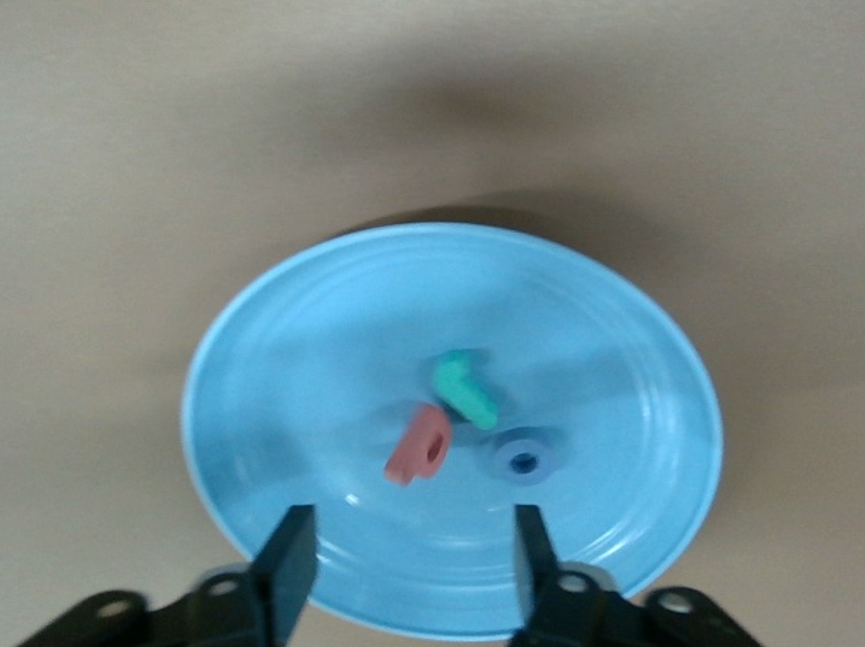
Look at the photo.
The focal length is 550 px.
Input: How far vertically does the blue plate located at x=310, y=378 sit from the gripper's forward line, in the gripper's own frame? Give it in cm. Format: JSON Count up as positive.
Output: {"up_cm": 4}
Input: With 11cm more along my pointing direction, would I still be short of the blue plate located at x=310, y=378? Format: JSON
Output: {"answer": false}
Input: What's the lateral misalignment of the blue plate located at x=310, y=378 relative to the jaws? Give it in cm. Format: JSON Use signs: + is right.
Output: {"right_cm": -4}
